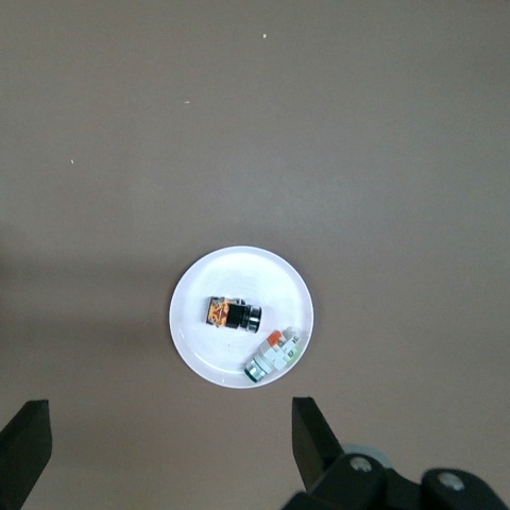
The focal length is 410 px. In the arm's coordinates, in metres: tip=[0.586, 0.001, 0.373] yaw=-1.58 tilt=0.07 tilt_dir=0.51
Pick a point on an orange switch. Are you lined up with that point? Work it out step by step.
Orange switch: at (233, 315)
Going straight down, the gripper lands at: (197, 287)
Offset right in the image ~ 0.044 m
Offset up in the image ~ -0.031 m
Image right, in the arm's axes = (cos(yaw), sin(yaw)) = (cos(-1.58), sin(-1.58)) = (-0.009, -1.000)
Image up, in the arm's axes = (-sin(yaw), cos(yaw)) = (1.000, -0.009)
Move = offset right * image right + offset up * image up = 0.044 * (-0.009, -1.000) + (-0.031) * (1.000, -0.009) = (-0.031, -0.044) m
Goal = tip + move = (0.586, 0.001) + (-0.031, -0.044) = (0.555, -0.043) m
Distance to move = sqrt((-0.031)**2 + (-0.044)**2) = 0.054 m
Lined up (within 0.02 m)? 0.054 >= 0.02, so no
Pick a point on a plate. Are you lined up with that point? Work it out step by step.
Plate: at (227, 274)
Going straight down, the gripper lands at: (197, 287)
Offset right in the image ~ 0.040 m
Offset up in the image ~ 0.016 m
Image right, in the arm's axes = (cos(yaw), sin(yaw)) = (cos(-1.58), sin(-1.58)) = (-0.009, -1.000)
Image up, in the arm's axes = (-sin(yaw), cos(yaw)) = (1.000, -0.009)
Move = offset right * image right + offset up * image up = 0.040 * (-0.009, -1.000) + 0.016 * (1.000, -0.009) = (0.016, -0.040) m
Goal = tip + move = (0.586, 0.001) + (0.016, -0.040) = (0.602, -0.039) m
Distance to move = sqrt(0.016**2 + (-0.040)**2) = 0.043 m
Lined up (within 0.02 m)? 0.043 >= 0.02, so no
